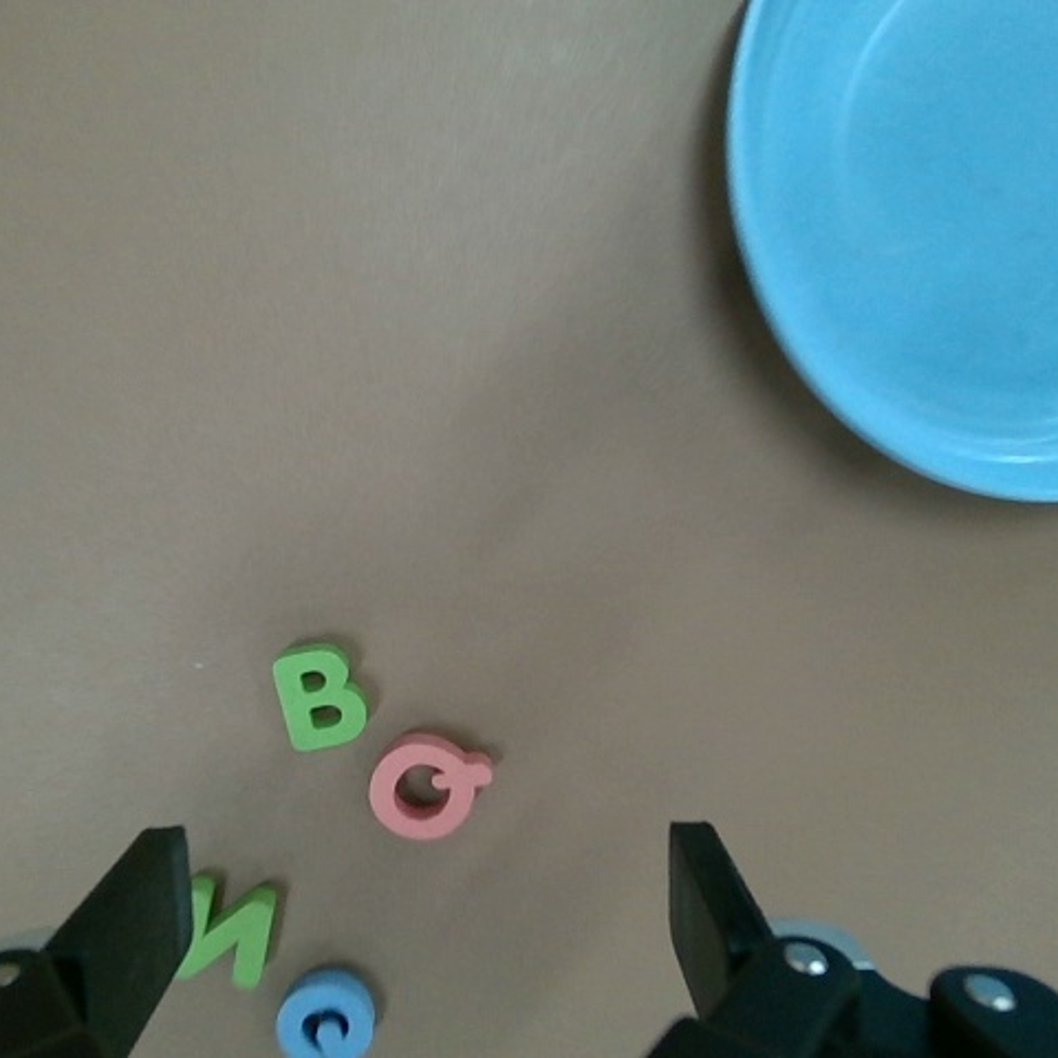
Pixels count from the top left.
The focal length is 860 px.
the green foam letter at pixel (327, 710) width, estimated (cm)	2
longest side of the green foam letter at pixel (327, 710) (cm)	3
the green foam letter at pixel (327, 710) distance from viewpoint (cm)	27
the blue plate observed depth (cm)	24
